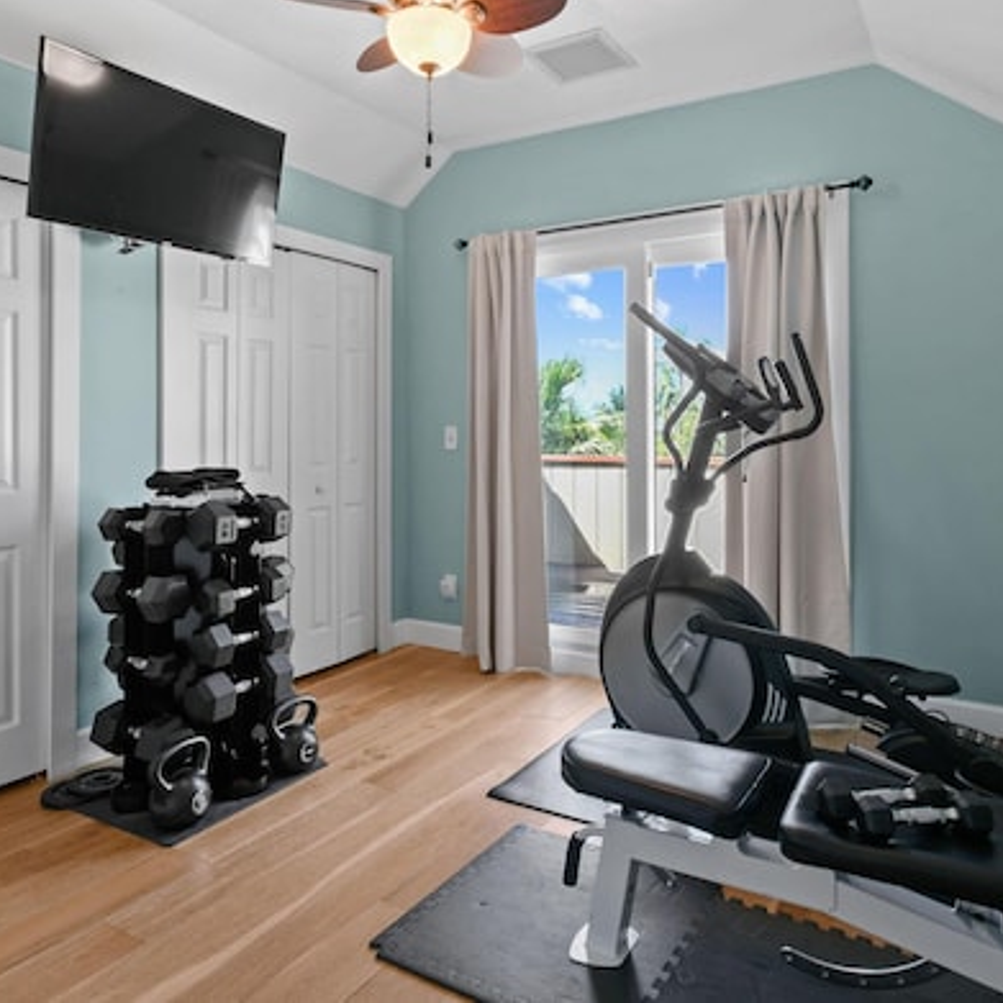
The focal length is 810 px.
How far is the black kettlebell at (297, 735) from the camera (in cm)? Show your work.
Endpoints: (294, 696), (295, 775)
Actual span ~ 26.9 cm
Span in the image = sqrt((295 - 294)**2 + (775 - 696)**2) = 79 px
Depth = focal length * actual span / span in the image = 810 * 26.9 / 79 = 275.8 cm
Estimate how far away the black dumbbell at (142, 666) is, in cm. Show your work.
Endpoints: (104, 661), (179, 669)
Actual span ~ 23.4 cm
Span in the image = sqrt((179 - 104)**2 + (669 - 661)**2) = 75 px
Depth = focal length * actual span / span in the image = 810 * 23.4 / 75 = 252.7 cm
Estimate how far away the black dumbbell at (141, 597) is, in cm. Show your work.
Endpoints: (93, 594), (190, 599)
Actual span ~ 29.9 cm
Span in the image = sqrt((190 - 93)**2 + (599 - 594)**2) = 97 px
Depth = focal length * actual span / span in the image = 810 * 29.9 / 97 = 249.7 cm
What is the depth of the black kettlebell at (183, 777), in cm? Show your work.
Endpoints: (181, 739), (180, 831)
Actual span ~ 27.2 cm
Span in the image = sqrt((181 - 180)**2 + (831 - 739)**2) = 92 px
Depth = focal length * actual span / span in the image = 810 * 27.2 / 92 = 239.5 cm
